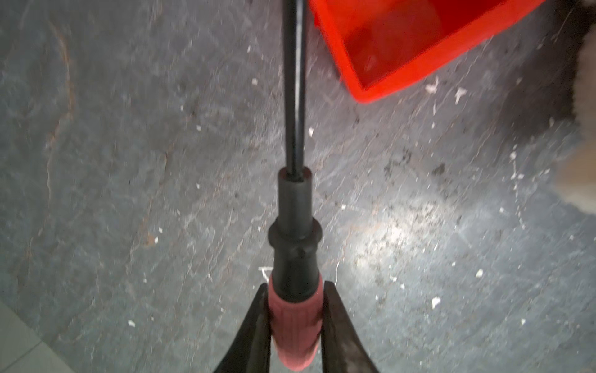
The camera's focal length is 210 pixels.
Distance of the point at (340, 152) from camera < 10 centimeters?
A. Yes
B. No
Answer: B.
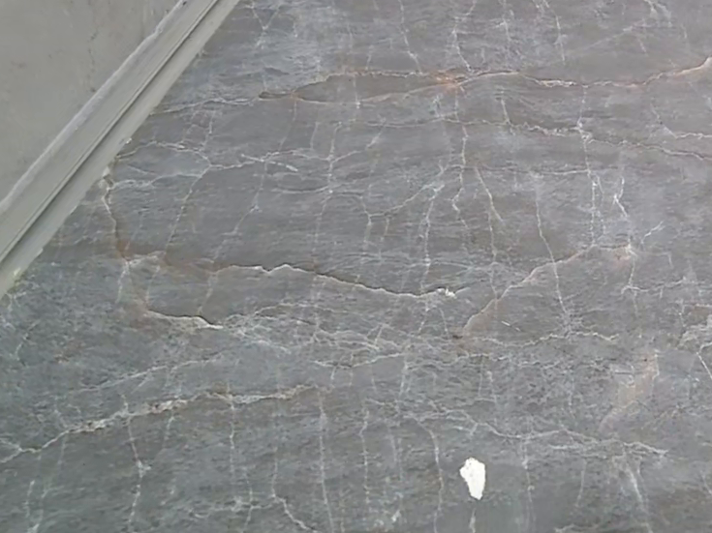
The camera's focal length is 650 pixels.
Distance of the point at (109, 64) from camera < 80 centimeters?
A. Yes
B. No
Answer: A.
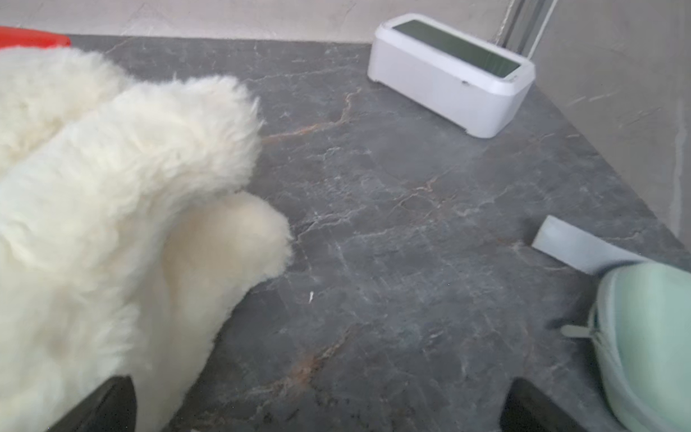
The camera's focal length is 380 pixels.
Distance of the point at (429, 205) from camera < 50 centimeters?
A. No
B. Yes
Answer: B.
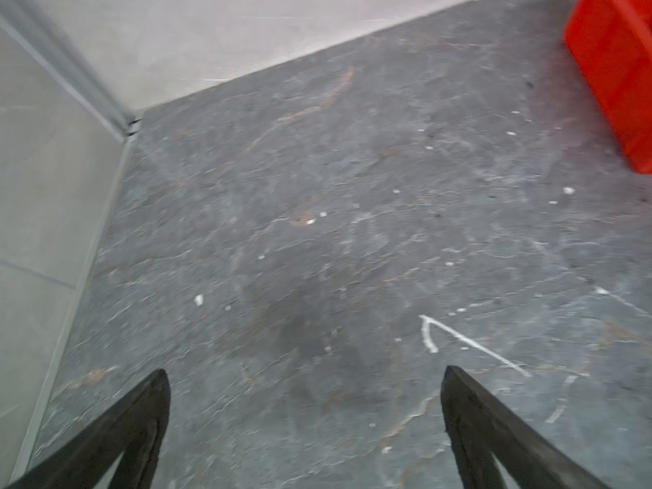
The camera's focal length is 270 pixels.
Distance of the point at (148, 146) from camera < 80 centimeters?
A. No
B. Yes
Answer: B.
